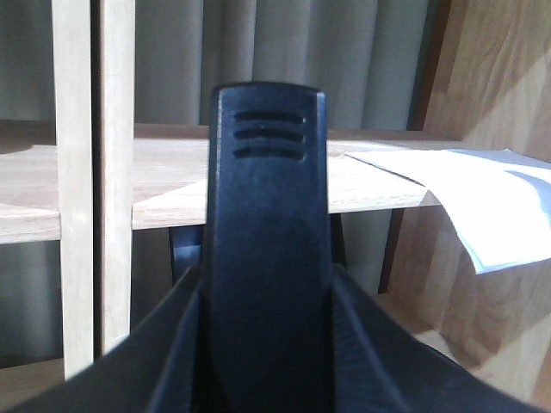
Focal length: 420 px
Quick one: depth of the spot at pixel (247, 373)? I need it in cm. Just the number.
9.0
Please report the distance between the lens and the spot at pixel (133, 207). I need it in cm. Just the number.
27.3
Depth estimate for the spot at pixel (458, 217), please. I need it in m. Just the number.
0.383
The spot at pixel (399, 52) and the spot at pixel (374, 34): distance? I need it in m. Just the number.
0.064
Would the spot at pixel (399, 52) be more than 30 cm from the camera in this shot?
Yes
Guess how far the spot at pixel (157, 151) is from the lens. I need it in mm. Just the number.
416
